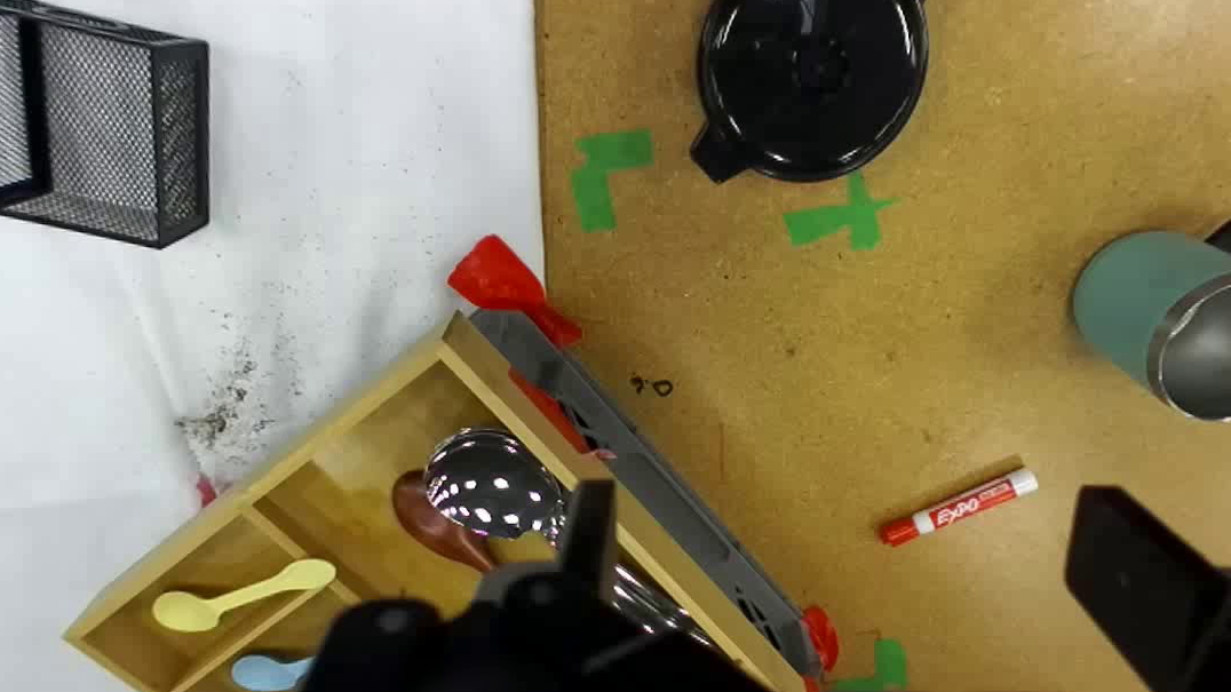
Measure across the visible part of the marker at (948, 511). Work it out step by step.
Real size ≈ 12.0 cm
Edges: (882, 538), (1034, 477)
Size in pixels = √((1034 − 882)² + (538 − 477)²) = 164 px
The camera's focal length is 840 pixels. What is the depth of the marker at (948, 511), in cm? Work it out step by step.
Depth = focal length × real size ÷ size in pixels = 840 × 12.0 ÷ 164 = 61.5 cm
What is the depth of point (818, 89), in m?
0.44
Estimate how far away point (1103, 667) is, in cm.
72.9
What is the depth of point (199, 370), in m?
0.56
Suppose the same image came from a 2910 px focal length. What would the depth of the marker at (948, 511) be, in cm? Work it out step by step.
Depth = focal length × real size ÷ size in pixels = 2910 × 12.0 ÷ 164 = 212.9 cm
